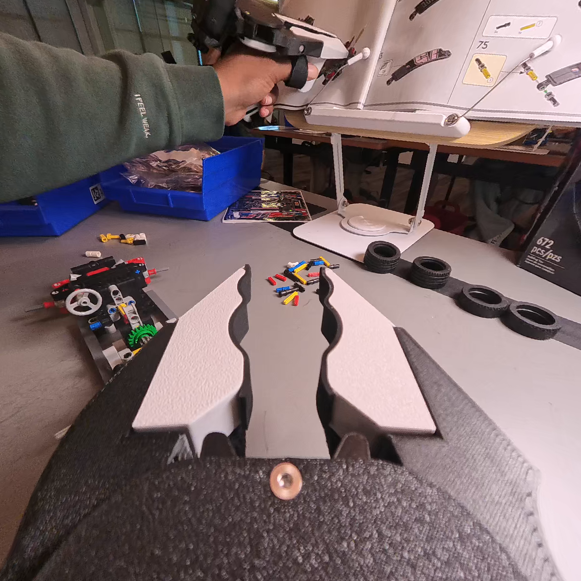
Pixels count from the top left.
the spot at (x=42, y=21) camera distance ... 479.2 centimetres.
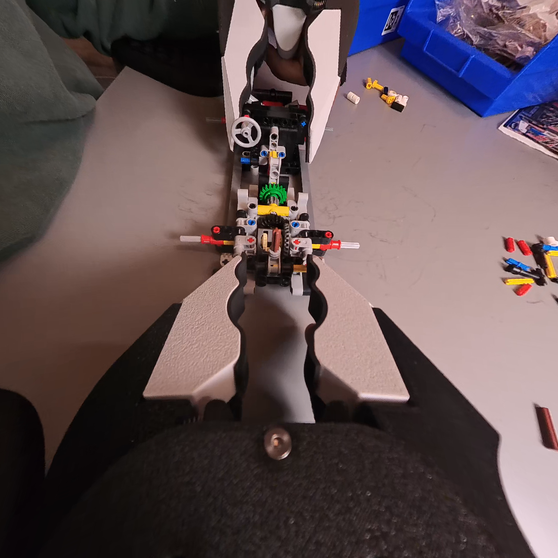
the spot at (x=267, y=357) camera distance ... 15.5 centimetres.
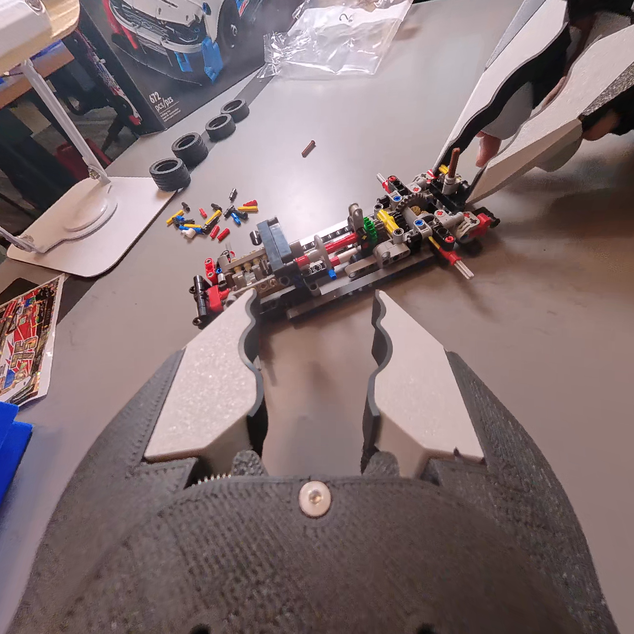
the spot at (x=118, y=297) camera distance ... 27.2 centimetres.
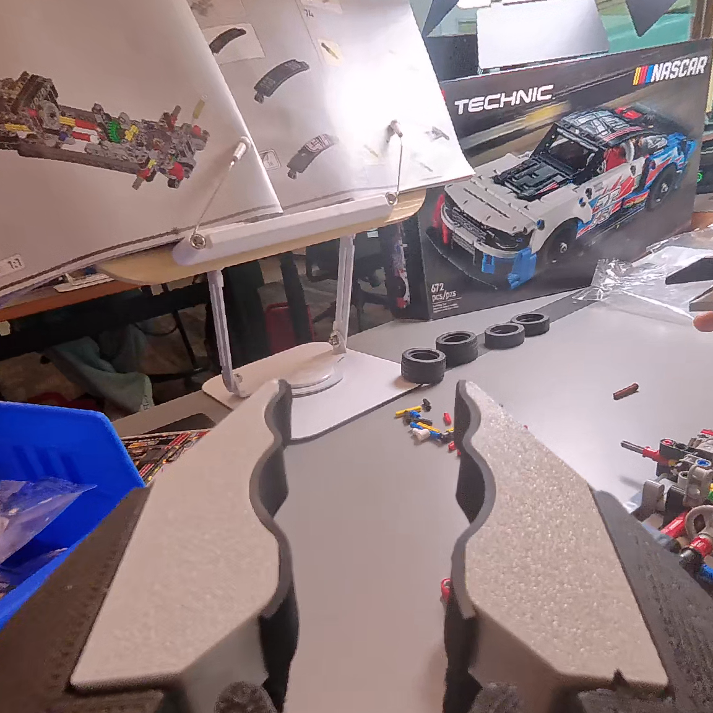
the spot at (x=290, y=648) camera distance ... 19.3 centimetres.
